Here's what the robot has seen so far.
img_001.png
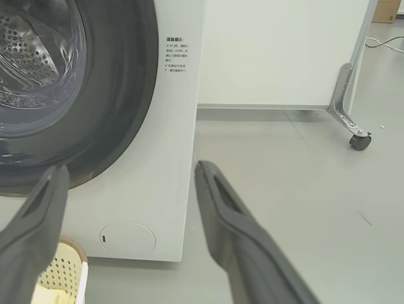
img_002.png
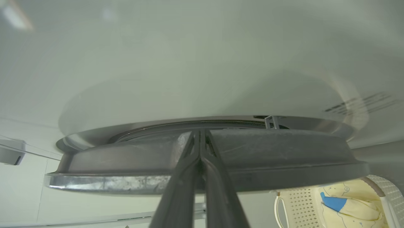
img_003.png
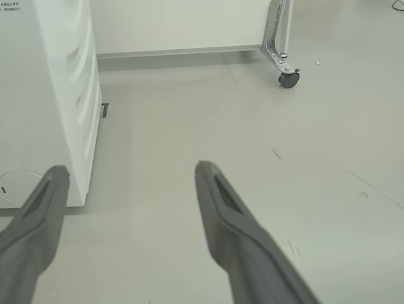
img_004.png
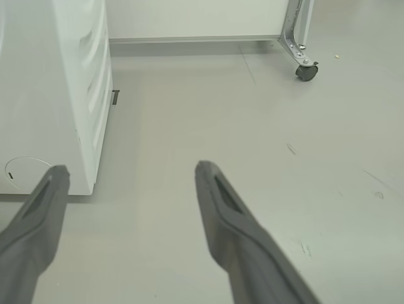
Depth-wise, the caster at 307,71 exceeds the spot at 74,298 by 0.536 meters.
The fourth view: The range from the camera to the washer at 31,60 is 0.400 meters.
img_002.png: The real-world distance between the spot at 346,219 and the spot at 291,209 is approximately 0.173 meters.
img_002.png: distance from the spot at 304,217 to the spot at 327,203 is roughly 0.158 meters
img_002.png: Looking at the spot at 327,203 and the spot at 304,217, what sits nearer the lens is the spot at 327,203.
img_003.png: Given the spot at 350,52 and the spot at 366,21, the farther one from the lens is the spot at 366,21.
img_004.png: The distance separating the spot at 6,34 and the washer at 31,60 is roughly 0.046 meters.
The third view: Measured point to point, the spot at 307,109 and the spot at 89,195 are 0.656 meters apart.
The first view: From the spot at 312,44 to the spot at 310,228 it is 0.597 meters.
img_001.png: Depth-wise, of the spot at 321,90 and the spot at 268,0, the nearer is the spot at 268,0.
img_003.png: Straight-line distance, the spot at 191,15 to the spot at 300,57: 0.453 meters.
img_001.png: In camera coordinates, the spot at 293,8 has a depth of 1.019 meters.
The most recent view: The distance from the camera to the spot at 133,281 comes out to 0.529 meters.
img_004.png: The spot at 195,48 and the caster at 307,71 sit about 0.385 meters from each other.
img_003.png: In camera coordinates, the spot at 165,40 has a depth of 1.062 meters.
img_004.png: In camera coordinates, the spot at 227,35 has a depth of 1.085 meters.
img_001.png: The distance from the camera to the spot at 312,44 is 1.092 meters.
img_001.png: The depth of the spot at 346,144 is 1.159 meters.
